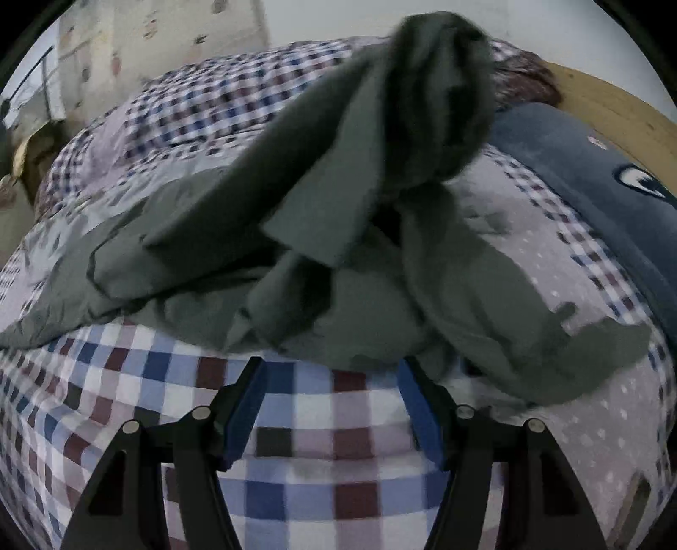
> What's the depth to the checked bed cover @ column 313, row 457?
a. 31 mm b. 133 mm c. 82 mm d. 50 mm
b.
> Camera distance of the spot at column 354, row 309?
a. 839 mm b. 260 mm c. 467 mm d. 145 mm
d.
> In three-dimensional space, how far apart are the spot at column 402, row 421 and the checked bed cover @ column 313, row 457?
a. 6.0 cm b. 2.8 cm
a.
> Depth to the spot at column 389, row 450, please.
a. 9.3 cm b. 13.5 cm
b.
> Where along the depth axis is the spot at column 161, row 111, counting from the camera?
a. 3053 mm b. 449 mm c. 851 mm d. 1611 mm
b.
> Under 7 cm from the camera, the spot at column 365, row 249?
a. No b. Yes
a.
